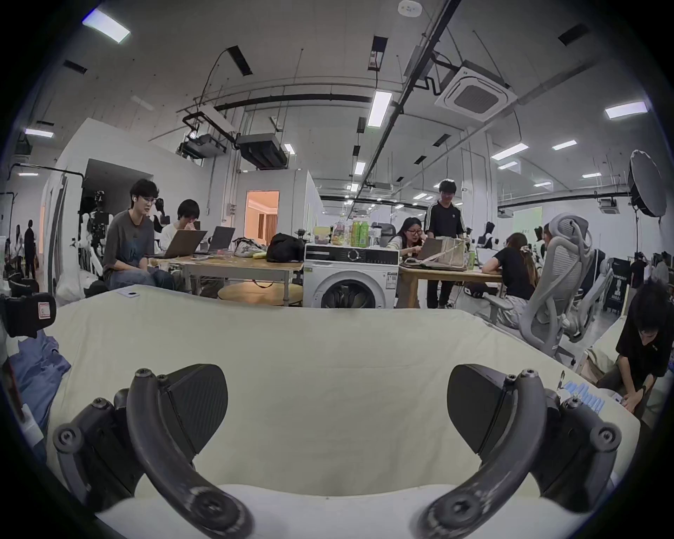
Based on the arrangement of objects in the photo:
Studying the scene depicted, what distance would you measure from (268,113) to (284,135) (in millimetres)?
1222

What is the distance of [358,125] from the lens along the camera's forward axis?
5.746m

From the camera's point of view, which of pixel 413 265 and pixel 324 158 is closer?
pixel 413 265

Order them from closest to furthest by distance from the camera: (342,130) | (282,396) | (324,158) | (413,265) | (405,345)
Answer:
(282,396)
(405,345)
(413,265)
(342,130)
(324,158)

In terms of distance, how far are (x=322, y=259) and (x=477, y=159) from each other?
6870mm

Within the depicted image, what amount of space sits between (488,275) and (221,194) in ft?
21.038

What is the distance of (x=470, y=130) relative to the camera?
446.1cm

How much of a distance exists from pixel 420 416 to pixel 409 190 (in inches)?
344.52

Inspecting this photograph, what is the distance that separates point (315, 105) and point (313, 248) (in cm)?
602.6

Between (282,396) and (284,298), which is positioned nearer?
(282,396)

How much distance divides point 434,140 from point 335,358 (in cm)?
831.9

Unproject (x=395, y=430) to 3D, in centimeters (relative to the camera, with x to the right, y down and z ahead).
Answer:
(9.8, 26.8, 25.4)

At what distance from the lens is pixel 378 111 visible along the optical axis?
293.3 cm

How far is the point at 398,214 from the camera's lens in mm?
7639

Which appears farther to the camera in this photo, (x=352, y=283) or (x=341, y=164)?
(x=341, y=164)

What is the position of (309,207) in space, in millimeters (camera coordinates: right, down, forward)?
(-921, -2124, 6523)

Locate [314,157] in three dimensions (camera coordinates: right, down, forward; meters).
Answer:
(-0.904, -4.504, 7.163)

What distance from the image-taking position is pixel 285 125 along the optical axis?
5.582m

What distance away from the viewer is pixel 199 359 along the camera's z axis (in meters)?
0.387

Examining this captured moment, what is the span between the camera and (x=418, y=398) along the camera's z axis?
33.0 centimetres

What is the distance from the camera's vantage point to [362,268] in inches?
46.70

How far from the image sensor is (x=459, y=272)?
1172mm

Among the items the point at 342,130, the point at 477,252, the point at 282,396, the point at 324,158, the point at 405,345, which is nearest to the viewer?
the point at 282,396
